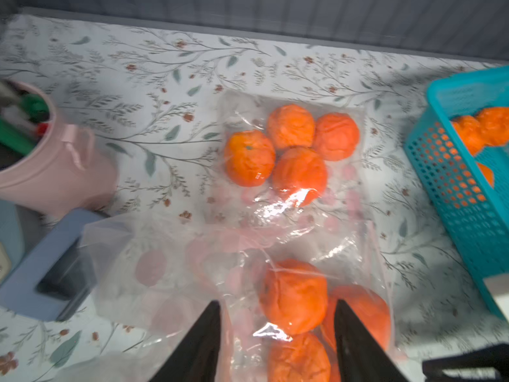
### In terms of the image's left and right, which way does the teal basket near (502, 243) go to reach the orange near (294, 292)?
left

### Would a 20 centimeters gap between the fingers be wide enough for the orange near (294, 292)? Answer yes or no.
yes

